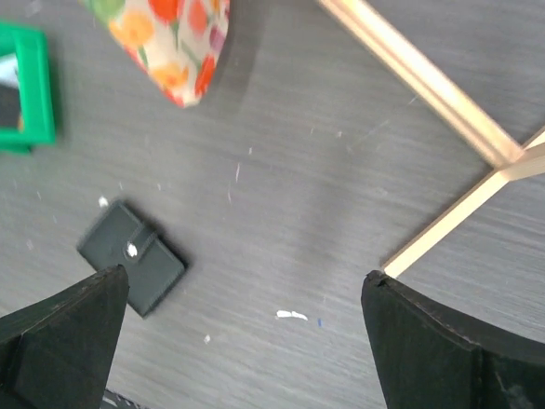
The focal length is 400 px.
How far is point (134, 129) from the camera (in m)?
0.430
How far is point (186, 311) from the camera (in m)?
0.416
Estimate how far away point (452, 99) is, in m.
0.319
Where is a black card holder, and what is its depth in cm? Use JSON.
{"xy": [120, 242], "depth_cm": 41.1}
